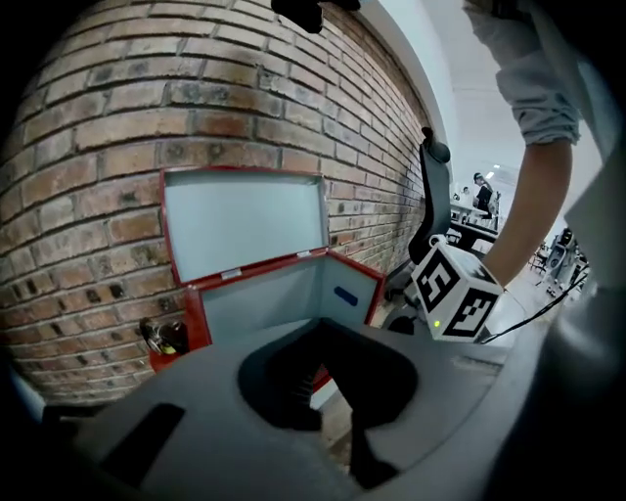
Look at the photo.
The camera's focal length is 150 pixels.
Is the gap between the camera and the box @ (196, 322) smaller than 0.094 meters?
No.

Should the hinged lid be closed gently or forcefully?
Gently

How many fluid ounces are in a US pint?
16 fluid ounces

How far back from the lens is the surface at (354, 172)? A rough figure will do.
About 0.48 meters from the camera.

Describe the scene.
A gripper is in front of an open red-edged box with a pale interior, next to a brick wall. On the right, a person's bare forearm with a rolled-up sleeve is beside a white cube with black marker patterns. Behind it is a bright room with people and equipment in the distance.

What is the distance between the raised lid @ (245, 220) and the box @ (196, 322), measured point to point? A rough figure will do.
My estimate is 0.20 meters.

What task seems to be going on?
A gripper seems to be working with an open box, perhaps to put something in or take something out.

